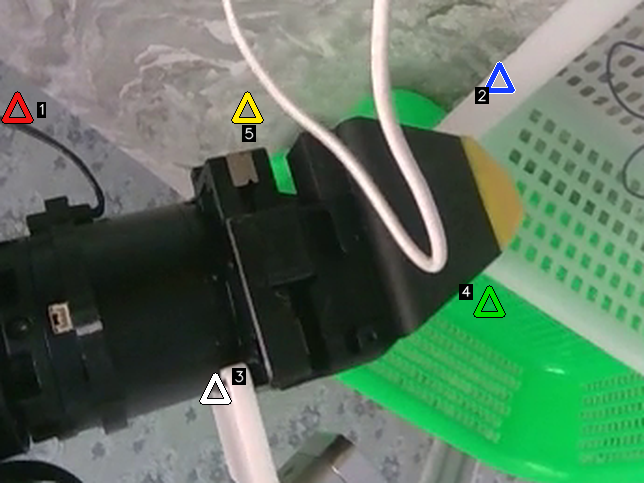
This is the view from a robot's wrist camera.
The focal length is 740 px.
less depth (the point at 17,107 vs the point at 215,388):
point at 215,388
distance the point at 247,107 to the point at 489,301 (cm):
25
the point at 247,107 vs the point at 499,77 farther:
point at 247,107
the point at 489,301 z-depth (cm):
60
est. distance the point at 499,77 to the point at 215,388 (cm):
15
